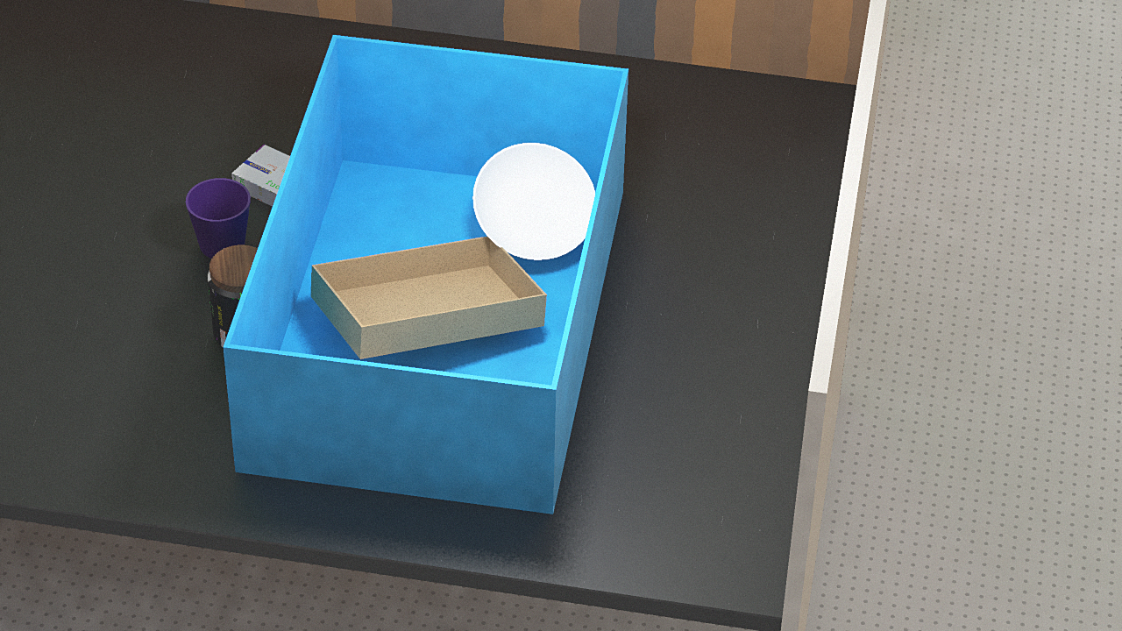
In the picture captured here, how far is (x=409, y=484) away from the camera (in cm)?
338.7

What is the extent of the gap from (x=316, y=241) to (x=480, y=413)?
0.546 meters

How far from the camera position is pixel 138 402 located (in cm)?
350.5

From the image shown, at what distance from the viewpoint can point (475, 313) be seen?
3504 millimetres

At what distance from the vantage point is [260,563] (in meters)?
4.167

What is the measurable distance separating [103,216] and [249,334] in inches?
18.69

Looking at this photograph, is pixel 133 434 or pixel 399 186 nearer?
pixel 133 434

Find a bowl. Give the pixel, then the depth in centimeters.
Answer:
(534, 201), 370.8 centimeters

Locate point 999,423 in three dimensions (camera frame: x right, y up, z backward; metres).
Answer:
(0.701, -0.173, -4.401)

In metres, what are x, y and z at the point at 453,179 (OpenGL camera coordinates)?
(-0.149, 0.189, -3.816)

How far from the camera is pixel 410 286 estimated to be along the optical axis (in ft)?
11.887

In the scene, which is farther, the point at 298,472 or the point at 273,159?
the point at 273,159

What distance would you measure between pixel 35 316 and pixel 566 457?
736 mm

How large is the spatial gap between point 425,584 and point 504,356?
0.683 metres

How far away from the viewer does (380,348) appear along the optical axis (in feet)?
11.363

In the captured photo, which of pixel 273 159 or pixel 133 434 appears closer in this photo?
pixel 133 434

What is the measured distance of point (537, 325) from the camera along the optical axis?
11.675 feet

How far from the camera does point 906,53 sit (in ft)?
16.619
